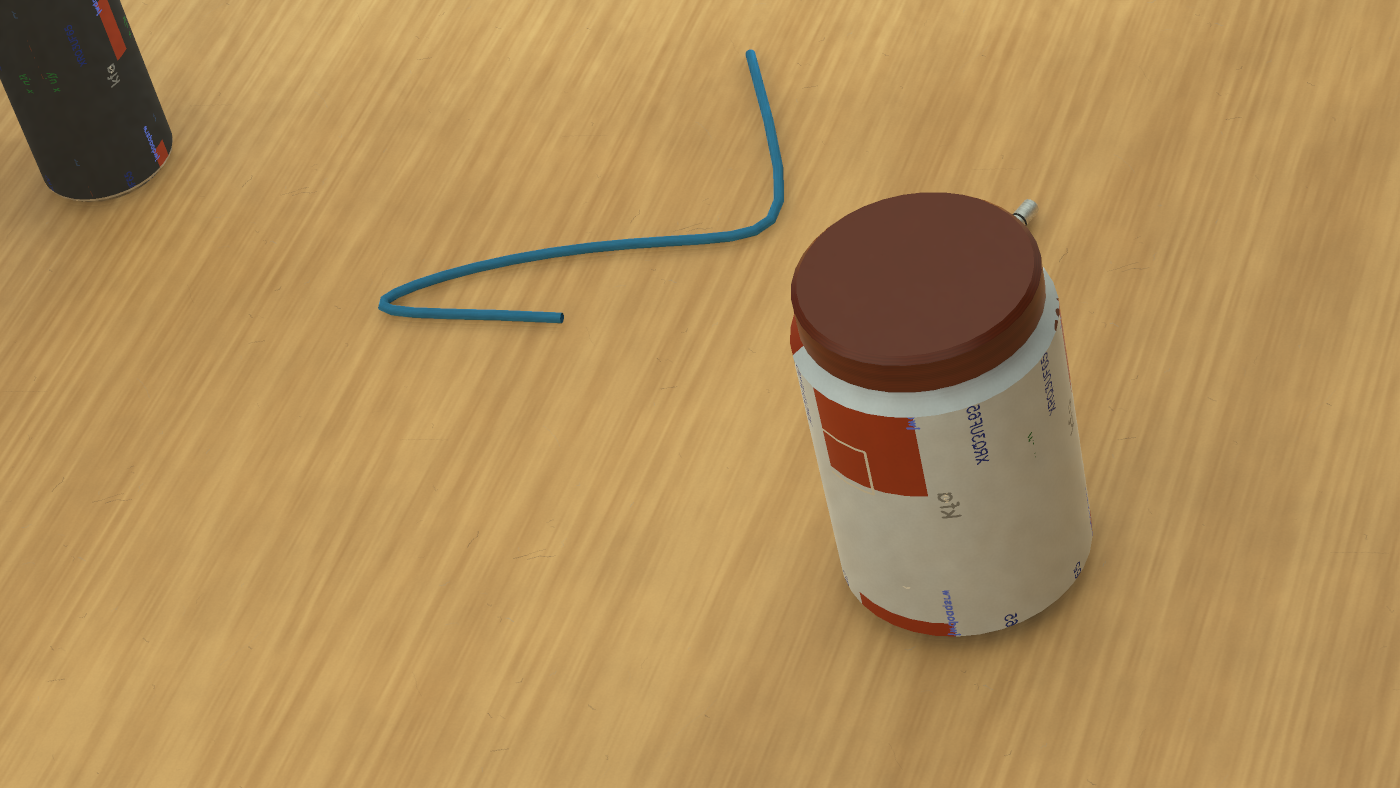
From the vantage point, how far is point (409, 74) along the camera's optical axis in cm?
127.1

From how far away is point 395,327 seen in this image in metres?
1.16

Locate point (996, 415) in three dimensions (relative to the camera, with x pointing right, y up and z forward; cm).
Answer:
(8.7, -0.6, 94.0)

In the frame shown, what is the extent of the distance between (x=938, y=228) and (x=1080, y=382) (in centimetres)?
13.9

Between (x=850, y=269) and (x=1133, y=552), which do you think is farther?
(x=1133, y=552)

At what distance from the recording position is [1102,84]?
118.8cm

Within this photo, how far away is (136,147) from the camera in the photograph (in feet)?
4.06

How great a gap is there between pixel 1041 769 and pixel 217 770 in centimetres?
26.5

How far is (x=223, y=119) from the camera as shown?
1273 mm

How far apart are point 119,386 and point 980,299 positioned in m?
0.38

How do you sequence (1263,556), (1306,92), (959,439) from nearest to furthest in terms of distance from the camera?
1. (959,439)
2. (1263,556)
3. (1306,92)

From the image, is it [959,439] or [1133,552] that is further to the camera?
[1133,552]

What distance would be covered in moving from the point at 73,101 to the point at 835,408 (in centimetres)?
39.8

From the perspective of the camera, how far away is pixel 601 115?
4.035 feet

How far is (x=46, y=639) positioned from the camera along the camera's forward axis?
1.08 metres

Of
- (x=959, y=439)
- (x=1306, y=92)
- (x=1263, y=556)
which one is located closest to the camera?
(x=959, y=439)

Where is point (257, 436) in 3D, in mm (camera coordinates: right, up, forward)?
(-157, -15, 1137)

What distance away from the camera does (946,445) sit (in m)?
0.94

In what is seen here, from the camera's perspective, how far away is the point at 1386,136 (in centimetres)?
113.8

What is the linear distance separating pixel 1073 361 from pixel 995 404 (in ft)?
0.51

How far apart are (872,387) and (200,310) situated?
0.35 m

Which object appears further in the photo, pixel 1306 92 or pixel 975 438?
pixel 1306 92

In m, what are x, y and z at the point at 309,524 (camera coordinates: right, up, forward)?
(-0.134, -0.045, 1.100)
